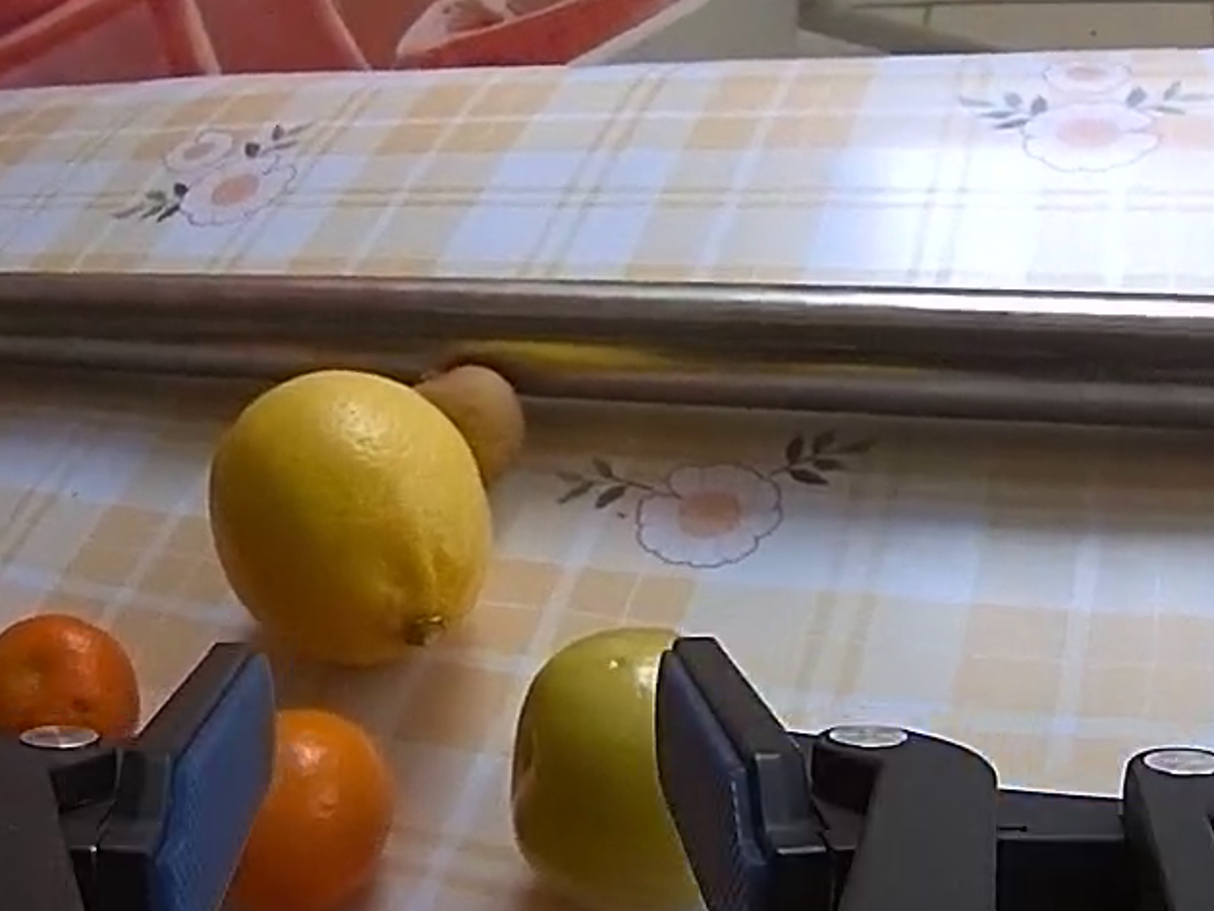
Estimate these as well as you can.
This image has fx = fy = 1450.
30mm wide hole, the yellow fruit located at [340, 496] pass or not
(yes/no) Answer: No
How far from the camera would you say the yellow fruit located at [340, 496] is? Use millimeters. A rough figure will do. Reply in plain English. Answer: In this image, the depth of the yellow fruit located at [340, 496] is roughly 268mm.
